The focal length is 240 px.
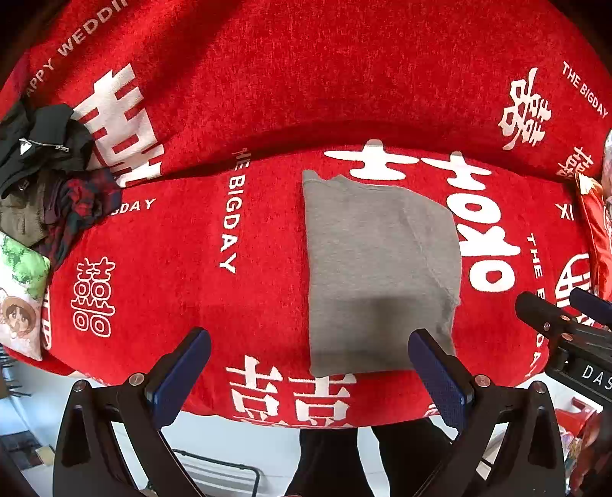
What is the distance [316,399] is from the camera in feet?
1.03

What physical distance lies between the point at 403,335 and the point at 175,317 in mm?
372

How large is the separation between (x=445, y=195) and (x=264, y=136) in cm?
35.0

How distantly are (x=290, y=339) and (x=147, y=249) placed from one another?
0.33 m

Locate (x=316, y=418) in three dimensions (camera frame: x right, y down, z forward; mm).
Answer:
(16, 278, 317)

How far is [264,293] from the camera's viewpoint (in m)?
0.36

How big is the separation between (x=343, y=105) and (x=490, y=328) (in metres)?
0.46

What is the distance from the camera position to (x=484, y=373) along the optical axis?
0.962 feet

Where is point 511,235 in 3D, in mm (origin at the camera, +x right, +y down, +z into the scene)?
(427, -34, 358)

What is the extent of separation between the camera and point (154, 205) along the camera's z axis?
42.8 cm

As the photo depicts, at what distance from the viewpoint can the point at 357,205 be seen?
34.5 cm

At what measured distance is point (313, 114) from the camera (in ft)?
1.14

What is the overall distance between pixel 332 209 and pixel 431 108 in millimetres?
256

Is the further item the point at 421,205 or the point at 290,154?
the point at 290,154

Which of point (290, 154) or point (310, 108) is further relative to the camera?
point (290, 154)

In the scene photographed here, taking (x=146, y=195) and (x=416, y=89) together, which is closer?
(x=416, y=89)

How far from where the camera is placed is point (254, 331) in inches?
13.48

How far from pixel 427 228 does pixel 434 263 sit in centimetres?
5.5

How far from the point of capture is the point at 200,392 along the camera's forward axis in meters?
0.34

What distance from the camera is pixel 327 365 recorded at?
288 mm

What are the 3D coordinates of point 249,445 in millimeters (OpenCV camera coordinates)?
(-242, 821, 721)
